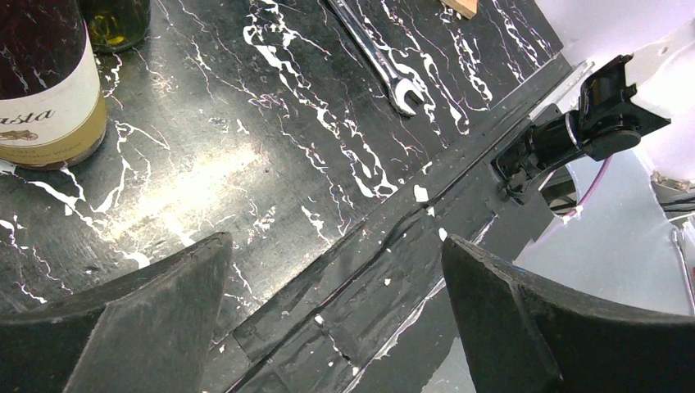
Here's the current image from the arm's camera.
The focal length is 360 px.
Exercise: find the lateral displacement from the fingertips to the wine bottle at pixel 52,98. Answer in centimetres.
It's 13.7 centimetres to the left.
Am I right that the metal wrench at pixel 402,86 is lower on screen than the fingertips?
No.
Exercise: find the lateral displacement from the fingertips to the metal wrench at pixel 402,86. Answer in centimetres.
It's 7.1 centimetres to the right.
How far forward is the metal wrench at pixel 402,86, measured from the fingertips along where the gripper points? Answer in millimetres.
About 274 millimetres.
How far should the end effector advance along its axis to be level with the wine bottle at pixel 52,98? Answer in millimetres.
63 millimetres along the approach axis.
